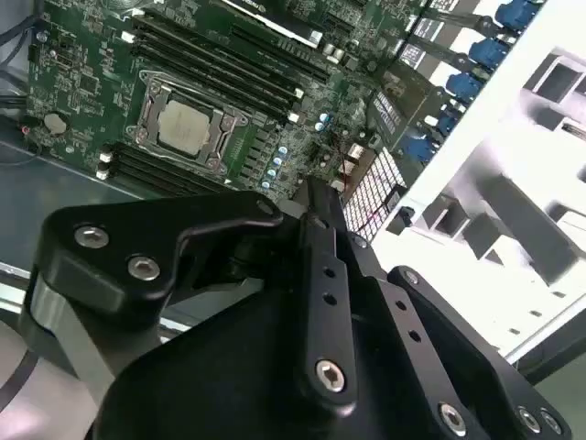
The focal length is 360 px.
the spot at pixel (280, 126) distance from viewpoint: 338 millimetres
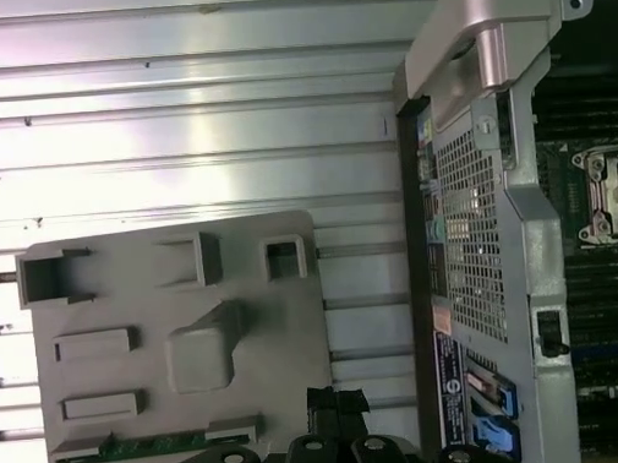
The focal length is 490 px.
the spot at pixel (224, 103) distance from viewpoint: 376 millimetres
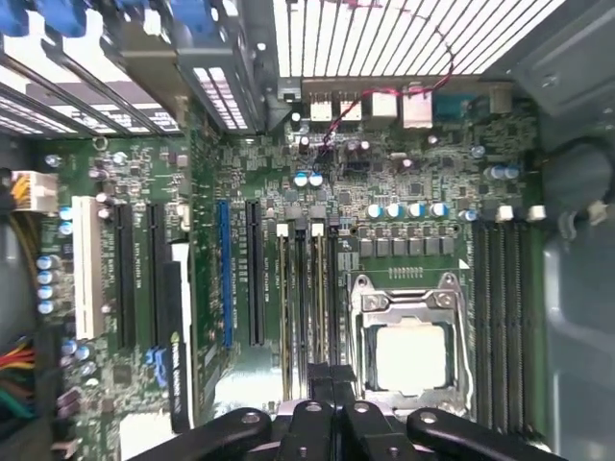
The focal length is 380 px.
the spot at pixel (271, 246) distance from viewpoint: 241 millimetres
